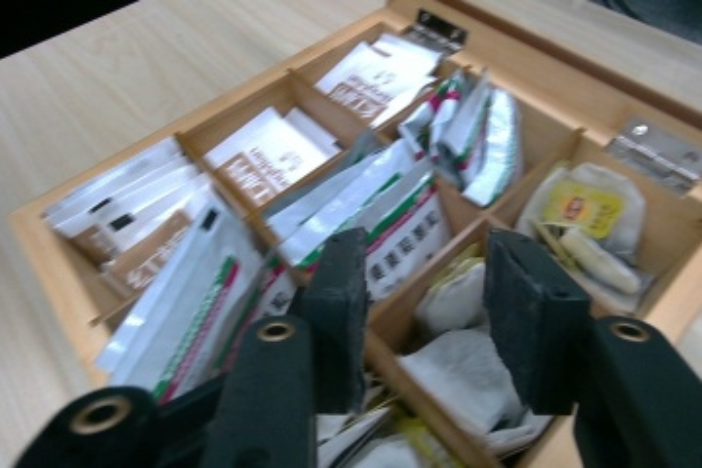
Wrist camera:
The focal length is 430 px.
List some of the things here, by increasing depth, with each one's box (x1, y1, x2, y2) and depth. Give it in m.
- white tea bag: [111, 205, 261, 402], 0.149 m
- white tea bag: [213, 255, 296, 372], 0.165 m
- white tea bag: [398, 330, 521, 437], 0.166 m
- white tea bag: [353, 160, 450, 302], 0.177 m
- white tea bag: [415, 259, 486, 337], 0.179 m
- white tea bag: [439, 72, 493, 189], 0.182 m
- white tea bag: [462, 88, 523, 207], 0.187 m
- yellow tea bag: [542, 179, 624, 240], 0.199 m
- white tea bag: [285, 107, 341, 158], 0.235 m

